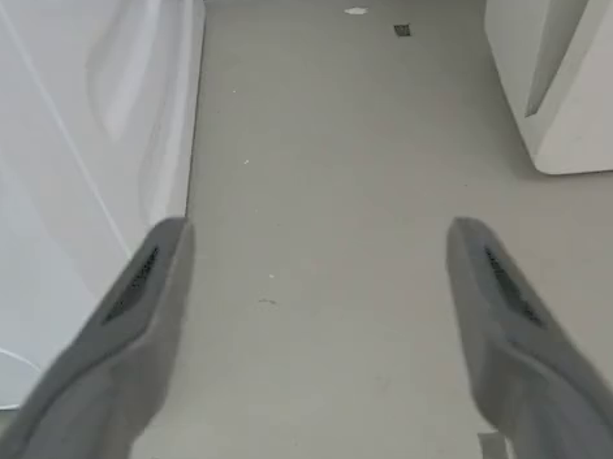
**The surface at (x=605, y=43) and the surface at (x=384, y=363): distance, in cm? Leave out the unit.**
26.1

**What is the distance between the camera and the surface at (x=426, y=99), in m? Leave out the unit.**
0.618

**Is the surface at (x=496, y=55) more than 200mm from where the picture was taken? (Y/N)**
Y.

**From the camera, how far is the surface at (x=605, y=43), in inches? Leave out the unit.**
16.0

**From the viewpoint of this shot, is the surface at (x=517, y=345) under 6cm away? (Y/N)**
N.

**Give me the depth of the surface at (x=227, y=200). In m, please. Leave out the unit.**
0.568

